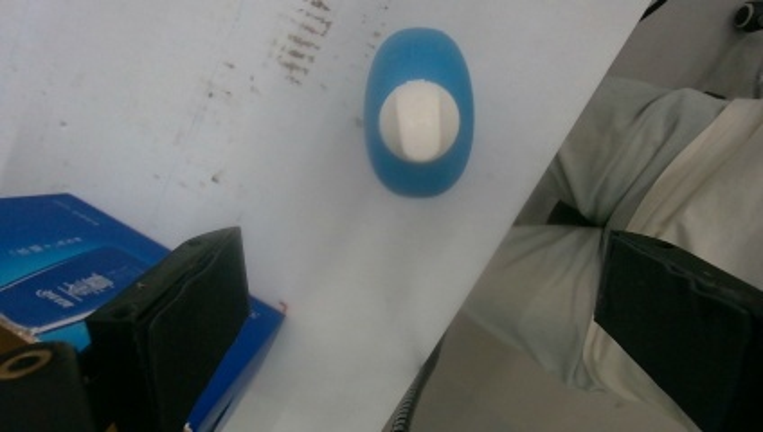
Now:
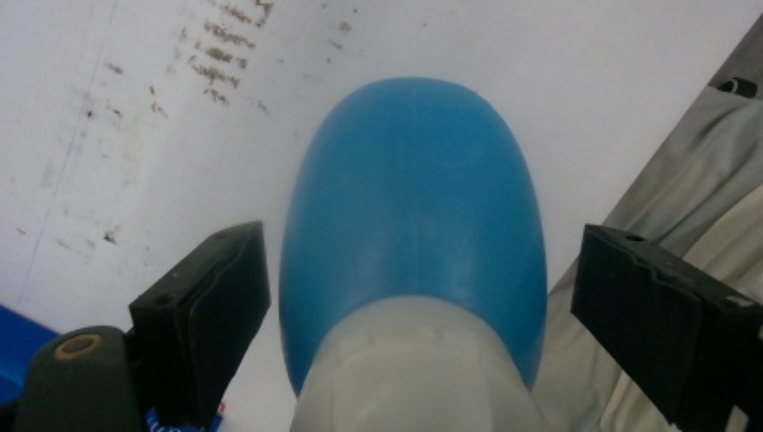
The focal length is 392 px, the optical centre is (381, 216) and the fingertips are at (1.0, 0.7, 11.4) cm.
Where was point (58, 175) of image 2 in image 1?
[185, 136]
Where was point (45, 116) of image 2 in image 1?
[182, 97]
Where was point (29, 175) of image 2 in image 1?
[167, 137]
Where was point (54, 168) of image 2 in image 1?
[184, 131]
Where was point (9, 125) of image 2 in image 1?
[159, 104]
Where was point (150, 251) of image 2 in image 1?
[242, 187]
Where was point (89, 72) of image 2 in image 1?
[212, 68]
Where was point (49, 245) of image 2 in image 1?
[174, 186]
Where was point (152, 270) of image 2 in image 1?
[243, 202]
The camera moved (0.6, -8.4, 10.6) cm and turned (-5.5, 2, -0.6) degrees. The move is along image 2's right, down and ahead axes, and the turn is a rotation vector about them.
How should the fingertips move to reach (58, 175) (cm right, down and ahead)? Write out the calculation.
In image 1: (185, 136)
Lens distortion: small
Without the rotation = (185, 136) rotated by (5.5, -2, 0.6) degrees = (163, 92)
Disparity in x = 163 − 58 = 105 px
Pixels from centre = 163 − 381 = -218 px
Depth = (focal length × move right − pixels from centre × move ahead) / disparity = (392 × 0.6 − (-218) × 10.6) / 105 = (235.2 − (-2310.8)) / 105 = 2546 / 105 = 24.2 cm
Right of the camera ≈ -20.2 cm
Down from the camera ≈ -2.6 cm
Offset = (right, down, depth) − fingertips = (-20.2, -2.6, 24.2) − (1.0, 0.7, 11.4) = (-21.2, -3.3, 12.8) cm
Between the fingers? no
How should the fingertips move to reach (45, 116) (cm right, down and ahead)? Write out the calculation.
In image 1: (182, 97)
Lens distortion: small
Without the rotation = (182, 97) rotated by (5.5, -2, 0.6) degrees = (159, 49)
Disparity in x = 159 − 45 = 114 px
Pixels from centre = 159 − 381 = -222 px
Depth = (focal length × move right − pixels from centre × move ahead) / disparity = (392 × 0.6 − (-222) × 10.6) / 114 = (235.2 − (-2353.2)) / 114 = 2588.4 / 114 = 22.7 cm
Right of the camera ≈ -19.7 cm
Down from the camera ≈ -5.9 cm
Offset = (right, down, depth) − fingertips = (-19.7, -5.9, 22.7) − (1.0, 0.7, 11.4) = (-20.7, -6.6, 11.3) cm
Between the fingers? no
